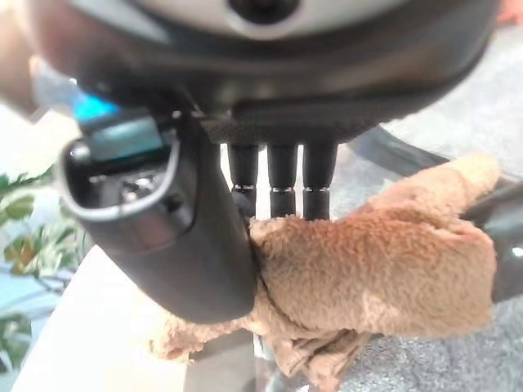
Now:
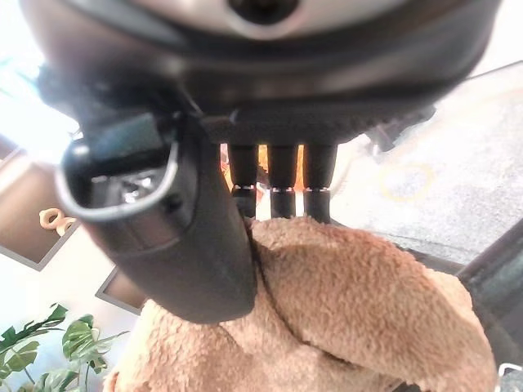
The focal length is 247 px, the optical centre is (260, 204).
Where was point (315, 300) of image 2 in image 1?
moved
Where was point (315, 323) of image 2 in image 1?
moved
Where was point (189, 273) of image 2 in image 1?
on the gripper
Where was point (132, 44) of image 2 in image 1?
on the gripper
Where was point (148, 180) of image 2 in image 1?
moved
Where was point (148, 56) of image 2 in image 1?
on the gripper
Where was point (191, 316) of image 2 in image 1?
moved
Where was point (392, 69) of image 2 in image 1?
on the gripper
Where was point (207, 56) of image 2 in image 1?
on the gripper
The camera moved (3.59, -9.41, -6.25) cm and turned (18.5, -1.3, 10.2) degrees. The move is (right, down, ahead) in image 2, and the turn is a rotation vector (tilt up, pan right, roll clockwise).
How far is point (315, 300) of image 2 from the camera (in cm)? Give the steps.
Match in image 1: it moved, so can't triangulate
Depth by eye ≈ 7.8 cm
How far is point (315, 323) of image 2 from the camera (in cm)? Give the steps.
Match in image 1: it moved, so can't triangulate
Depth by eye ≈ 7.7 cm
